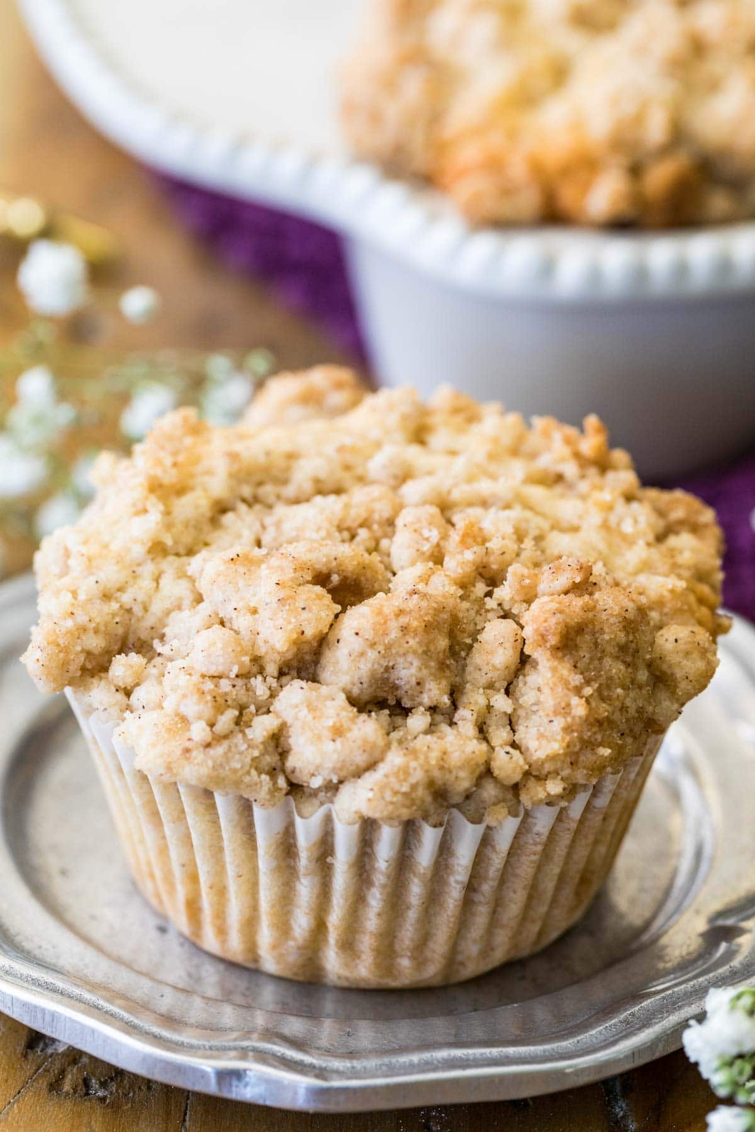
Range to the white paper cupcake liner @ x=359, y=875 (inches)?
8.7 inches
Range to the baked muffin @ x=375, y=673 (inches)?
8.3 inches
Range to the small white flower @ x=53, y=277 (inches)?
12.0 inches
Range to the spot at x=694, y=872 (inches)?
9.8 inches
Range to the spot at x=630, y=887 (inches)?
9.8 inches
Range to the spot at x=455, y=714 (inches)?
8.4 inches
